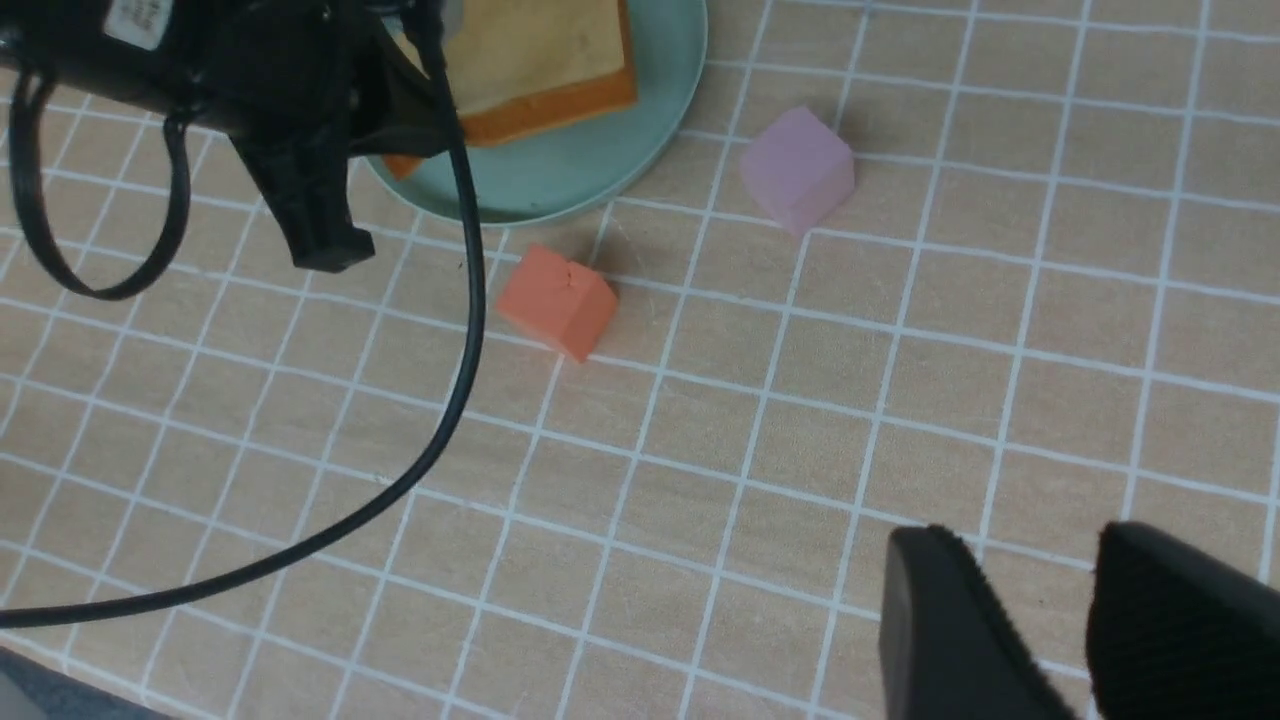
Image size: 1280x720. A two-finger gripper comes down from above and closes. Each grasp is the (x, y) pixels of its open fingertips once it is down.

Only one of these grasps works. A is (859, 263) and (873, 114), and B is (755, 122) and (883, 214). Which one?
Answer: B

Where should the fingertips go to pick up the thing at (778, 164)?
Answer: [[802, 100], [813, 272]]

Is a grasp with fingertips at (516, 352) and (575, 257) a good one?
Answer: Yes

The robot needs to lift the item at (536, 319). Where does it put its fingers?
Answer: [[495, 283], [633, 353]]

